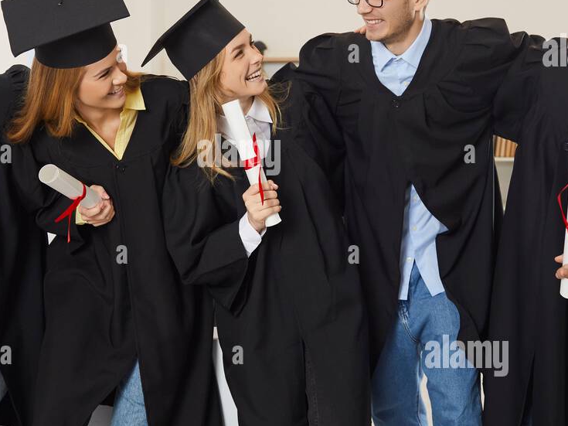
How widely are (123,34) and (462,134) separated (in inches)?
205

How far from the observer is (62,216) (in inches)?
90.3

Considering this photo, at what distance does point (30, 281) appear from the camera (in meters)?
2.42

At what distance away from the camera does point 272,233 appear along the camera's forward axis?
235 centimetres

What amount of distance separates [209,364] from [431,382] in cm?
60

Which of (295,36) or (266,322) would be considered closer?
(266,322)

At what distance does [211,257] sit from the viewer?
7.42 ft

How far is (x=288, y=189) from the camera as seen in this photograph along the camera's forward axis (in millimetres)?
2337

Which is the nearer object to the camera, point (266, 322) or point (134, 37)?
point (266, 322)

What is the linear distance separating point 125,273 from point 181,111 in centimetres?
46

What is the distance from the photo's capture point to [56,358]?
2.34 meters

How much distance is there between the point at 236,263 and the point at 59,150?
564mm

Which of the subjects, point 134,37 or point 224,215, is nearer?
point 224,215

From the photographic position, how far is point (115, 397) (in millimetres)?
2411

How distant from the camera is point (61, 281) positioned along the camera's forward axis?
2.38m

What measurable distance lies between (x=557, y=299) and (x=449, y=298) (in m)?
0.28

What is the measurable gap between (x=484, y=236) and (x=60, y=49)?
1.21 m

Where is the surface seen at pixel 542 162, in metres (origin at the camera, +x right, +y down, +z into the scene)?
(0.66, -0.13, 2.31)

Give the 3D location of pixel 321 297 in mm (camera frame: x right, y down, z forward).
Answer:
(96, 216, 2305)

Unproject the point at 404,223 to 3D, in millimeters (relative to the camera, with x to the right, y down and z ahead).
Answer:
(325, 29, 2437)

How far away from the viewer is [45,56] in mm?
2238
